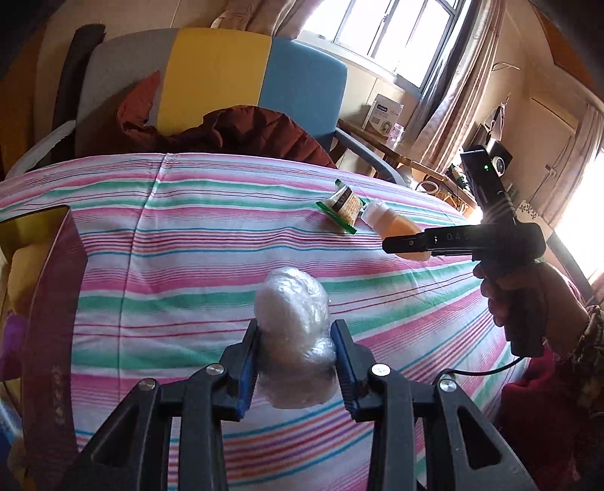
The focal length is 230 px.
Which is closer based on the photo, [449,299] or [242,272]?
[242,272]

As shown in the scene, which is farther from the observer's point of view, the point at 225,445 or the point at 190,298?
the point at 190,298

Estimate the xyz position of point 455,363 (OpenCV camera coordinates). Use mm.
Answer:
(172, 107, 191)

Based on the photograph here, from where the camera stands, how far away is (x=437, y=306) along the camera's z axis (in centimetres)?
25.3

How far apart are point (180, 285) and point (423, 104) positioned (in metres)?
1.875

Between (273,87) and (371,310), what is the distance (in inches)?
35.56

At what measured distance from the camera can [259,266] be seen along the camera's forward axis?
0.206 meters

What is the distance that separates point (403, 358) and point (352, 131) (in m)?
1.220

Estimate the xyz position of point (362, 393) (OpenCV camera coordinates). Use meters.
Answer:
(0.022, 0.043, 0.066)

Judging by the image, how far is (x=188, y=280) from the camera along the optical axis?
171 millimetres

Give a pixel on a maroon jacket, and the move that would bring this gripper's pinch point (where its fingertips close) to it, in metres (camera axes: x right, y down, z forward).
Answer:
(241, 130), offset (-0.135, -0.362, 0.362)

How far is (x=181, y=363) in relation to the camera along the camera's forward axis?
124mm

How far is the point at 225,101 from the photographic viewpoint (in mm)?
687

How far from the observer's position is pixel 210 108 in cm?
68.1

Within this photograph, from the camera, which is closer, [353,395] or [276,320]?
[353,395]

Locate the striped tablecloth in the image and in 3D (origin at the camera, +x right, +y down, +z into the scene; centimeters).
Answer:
(188, 234), at (-10.4, -2.8, 20.5)

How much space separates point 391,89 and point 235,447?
1.750 meters

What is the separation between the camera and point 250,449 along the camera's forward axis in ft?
0.325

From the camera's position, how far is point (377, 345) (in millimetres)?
184

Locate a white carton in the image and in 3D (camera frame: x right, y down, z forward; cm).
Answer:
(383, 115), at (47.2, -80.9, 101.4)

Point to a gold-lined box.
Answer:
[41,245]
